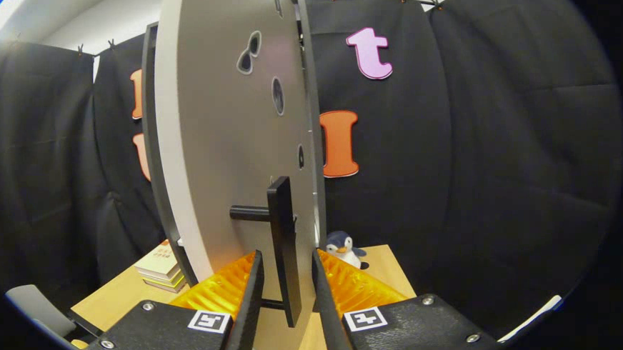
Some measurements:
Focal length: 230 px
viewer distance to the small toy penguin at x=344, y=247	71 cm
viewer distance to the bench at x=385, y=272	74 cm
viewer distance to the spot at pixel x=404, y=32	70 cm
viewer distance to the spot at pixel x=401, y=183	87 cm
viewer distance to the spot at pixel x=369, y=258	85 cm
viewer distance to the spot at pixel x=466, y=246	82 cm
